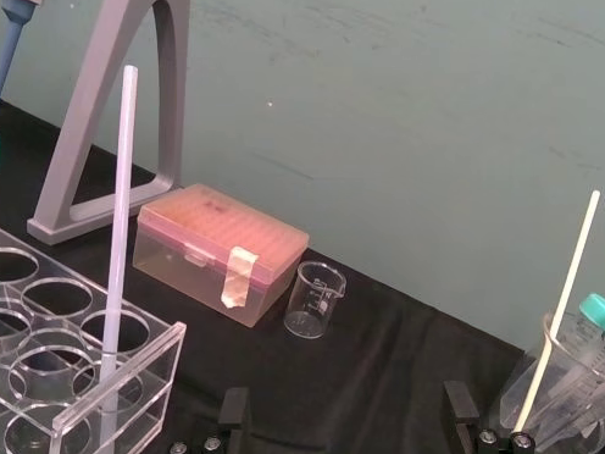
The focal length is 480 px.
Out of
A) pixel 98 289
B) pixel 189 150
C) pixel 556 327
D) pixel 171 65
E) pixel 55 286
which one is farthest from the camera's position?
pixel 189 150

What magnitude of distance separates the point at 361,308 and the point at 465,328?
0.362 ft

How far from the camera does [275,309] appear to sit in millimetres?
396

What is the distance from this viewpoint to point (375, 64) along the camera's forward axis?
2.288 feet

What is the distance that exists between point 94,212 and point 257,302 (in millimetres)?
171

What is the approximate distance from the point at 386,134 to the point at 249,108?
9.03 inches

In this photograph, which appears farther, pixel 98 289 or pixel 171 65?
pixel 171 65

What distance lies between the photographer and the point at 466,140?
68.5 cm

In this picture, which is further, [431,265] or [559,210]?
[431,265]

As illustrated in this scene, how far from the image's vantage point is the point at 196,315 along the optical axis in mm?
361

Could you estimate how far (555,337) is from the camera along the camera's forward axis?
0.303 meters

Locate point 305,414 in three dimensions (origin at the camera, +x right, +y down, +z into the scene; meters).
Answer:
(0.002, 0.121, 0.308)

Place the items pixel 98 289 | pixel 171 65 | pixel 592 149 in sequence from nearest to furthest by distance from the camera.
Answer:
pixel 98 289
pixel 171 65
pixel 592 149

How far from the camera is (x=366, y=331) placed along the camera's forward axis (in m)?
0.408

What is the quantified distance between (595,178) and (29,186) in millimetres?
680

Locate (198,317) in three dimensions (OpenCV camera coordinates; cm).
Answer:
(-7.7, 6.7, 35.8)

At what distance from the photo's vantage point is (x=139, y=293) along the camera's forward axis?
0.362 m

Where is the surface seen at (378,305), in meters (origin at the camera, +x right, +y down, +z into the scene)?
(0.072, 0.074, 0.450)

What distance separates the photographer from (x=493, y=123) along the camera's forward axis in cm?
66.5

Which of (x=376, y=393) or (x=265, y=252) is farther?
(x=265, y=252)

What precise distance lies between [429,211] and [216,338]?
48.0 centimetres

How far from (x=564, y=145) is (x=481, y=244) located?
182 millimetres

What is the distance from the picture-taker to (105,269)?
37.6 cm
